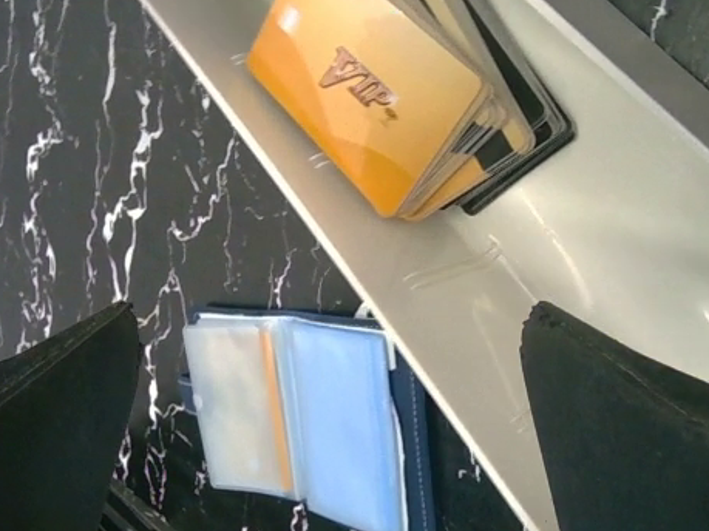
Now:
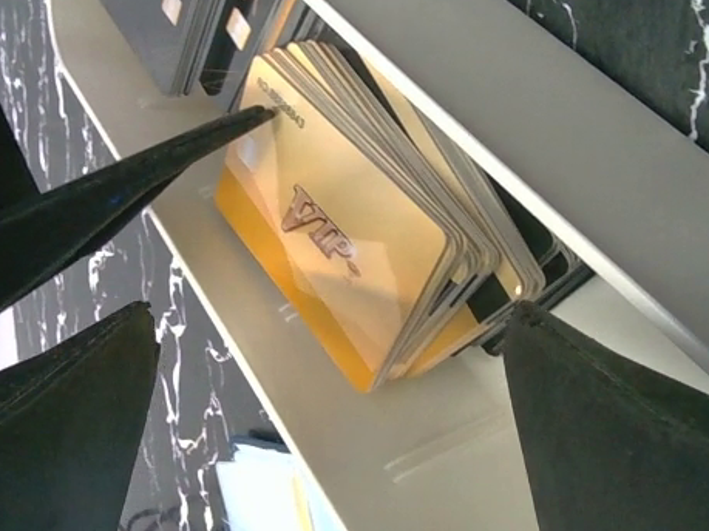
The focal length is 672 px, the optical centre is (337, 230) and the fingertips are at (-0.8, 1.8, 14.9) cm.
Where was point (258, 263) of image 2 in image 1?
[292, 118]
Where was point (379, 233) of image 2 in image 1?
[420, 83]
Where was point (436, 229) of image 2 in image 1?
[474, 78]
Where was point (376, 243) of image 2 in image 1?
[415, 91]
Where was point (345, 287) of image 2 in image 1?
[380, 130]
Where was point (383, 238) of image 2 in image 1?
[423, 87]
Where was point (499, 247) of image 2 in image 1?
[510, 107]
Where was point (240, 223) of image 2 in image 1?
[275, 84]
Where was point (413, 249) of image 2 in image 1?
[450, 95]
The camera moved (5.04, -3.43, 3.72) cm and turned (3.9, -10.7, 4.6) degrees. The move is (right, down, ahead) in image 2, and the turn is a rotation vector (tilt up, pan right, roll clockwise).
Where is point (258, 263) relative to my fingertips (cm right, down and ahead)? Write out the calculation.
Match in image 1: (292, 118)
Lens distortion: small
With the camera's turn undone = (292, 118) rotated by (-3.9, 10.7, -4.6) degrees = (411, 163)
Shift in x = 411 - 258 = 153 px
Pixels from centre = 411 - 337 = 74 px
Depth = (focal length * move right - pixels from centre * move ahead) / shift = (672 * 5.04 - 74 * 3.72) / 153 = (3386.88 - 275.28) / 153 = 3111.6 / 153 = 20.3 cm
Right of the camera = (x - centre x) * depth / focal length = (258 - 337) * 20.3 / 672 = -2.4 cm
Down from the camera = (y - centre y) * depth / focal length = (263 - 230) * 20.3 / 672 = 1.0 cm
From the fingertips = (right, down, depth) - fingertips = (-2.4, 1.0, 20.3) - (-0.8, 1.8, 14.9) = (-1.6, -0.8, 5.4) cm
Between the fingers? no
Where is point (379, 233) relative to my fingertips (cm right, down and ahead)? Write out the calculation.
Match in image 1: (420, 83)
Lens distortion: small
With the camera's turn undone = (420, 83) rotated by (-3.9, 10.7, -4.6) degrees = (539, 114)
Shift in x = 539 - 379 = 160 px
Pixels from centre = 539 - 337 = 202 px
Depth = (focal length * move right - pixels from centre * move ahead) / shift = (672 * 5.04 - 202 * 3.72) / 160 = (3386.88 - 751.44) / 160 = 2635.44 / 160 = 16.5 cm
Right of the camera = (x - centre x) * depth / focal length = (379 - 337) * 16.5 / 672 = 1.0 cm
Down from the camera = (y - centre y) * depth / focal length = (233 - 230) * 16.5 / 672 = 0.1 cm
From the fingertips = (right, down, depth) - fingertips = (1.0, 0.1, 16.5) - (-0.8, 1.8, 14.9) = (1.8, -1.7, 1.6) cm
Between the fingers? no
